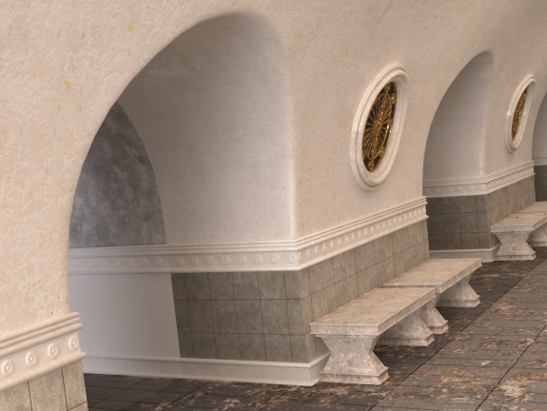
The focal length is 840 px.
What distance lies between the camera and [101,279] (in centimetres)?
791

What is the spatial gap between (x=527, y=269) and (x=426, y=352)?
417cm

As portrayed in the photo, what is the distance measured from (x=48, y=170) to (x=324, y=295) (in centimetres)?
357

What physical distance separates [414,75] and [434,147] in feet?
12.8

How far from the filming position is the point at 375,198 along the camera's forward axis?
845cm

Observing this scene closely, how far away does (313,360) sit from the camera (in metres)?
7.05

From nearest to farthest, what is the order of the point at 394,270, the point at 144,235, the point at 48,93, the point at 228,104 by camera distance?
the point at 48,93
the point at 228,104
the point at 144,235
the point at 394,270

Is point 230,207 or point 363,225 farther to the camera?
point 363,225

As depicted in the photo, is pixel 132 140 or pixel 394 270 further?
pixel 394 270

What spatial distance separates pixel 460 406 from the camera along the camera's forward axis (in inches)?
240

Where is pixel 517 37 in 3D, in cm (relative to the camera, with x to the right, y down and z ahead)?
(321, -220, 1133)

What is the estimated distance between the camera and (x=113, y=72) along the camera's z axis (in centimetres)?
448

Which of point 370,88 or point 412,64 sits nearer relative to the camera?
point 370,88

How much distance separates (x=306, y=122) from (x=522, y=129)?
8.01 meters

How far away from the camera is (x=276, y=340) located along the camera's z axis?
7.09 metres

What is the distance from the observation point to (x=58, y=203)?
4.38 meters

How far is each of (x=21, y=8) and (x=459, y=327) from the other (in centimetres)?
598

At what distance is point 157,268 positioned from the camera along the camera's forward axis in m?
7.59

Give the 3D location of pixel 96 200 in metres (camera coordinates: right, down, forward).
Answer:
(-1.65, -0.05, 7.80)

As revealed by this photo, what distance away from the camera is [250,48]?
6060 mm

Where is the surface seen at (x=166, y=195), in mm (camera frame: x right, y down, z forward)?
(-941, -88, 7420)

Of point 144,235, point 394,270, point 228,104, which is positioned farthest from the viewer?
point 394,270

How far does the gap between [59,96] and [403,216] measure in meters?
5.60
